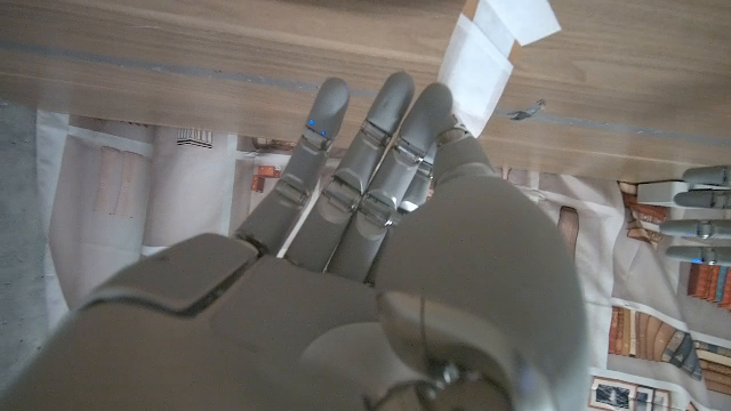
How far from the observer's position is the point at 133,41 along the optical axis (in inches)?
9.40

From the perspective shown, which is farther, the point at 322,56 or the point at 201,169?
the point at 201,169

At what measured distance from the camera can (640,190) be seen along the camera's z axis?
614 mm

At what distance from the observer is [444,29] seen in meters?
0.19

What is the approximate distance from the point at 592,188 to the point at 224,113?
797 mm

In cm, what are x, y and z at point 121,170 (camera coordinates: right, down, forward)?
(-53.7, -8.8, 54.8)

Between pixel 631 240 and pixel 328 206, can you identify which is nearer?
pixel 328 206

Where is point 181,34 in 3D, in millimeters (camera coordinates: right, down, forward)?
(-165, -145, 222)

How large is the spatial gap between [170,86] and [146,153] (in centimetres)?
32.3

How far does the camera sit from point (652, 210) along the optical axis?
2.027 feet

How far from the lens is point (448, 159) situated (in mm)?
96

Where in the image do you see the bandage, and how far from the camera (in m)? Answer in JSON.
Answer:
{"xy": [480, 59], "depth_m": 0.128}

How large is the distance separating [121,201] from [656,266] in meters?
1.24

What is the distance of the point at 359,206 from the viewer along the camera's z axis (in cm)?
11.4

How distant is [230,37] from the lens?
0.22 metres

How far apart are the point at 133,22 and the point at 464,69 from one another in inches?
10.64

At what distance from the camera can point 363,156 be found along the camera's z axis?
111mm

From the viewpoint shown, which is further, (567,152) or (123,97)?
(567,152)
